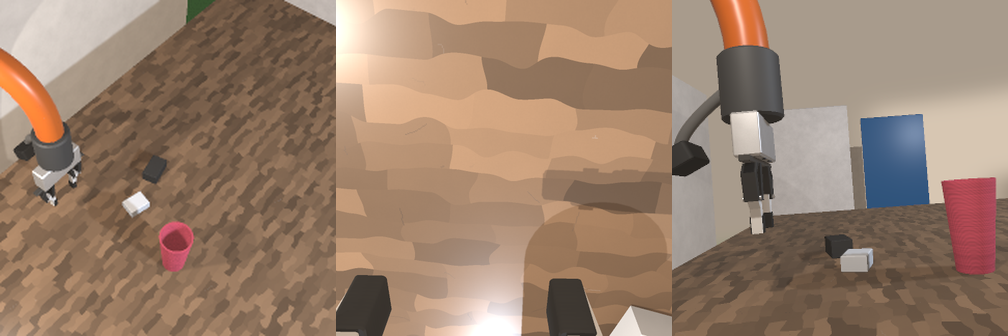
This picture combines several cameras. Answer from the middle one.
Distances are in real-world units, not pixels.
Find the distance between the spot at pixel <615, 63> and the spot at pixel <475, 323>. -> I get 6.9 inches.
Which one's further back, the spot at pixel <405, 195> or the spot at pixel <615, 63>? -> The spot at pixel <405, 195> is deeper.
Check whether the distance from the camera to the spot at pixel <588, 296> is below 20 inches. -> yep
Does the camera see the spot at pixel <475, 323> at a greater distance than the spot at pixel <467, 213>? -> yep
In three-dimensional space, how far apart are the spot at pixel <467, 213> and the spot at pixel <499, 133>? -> They're about 1.9 inches apart.
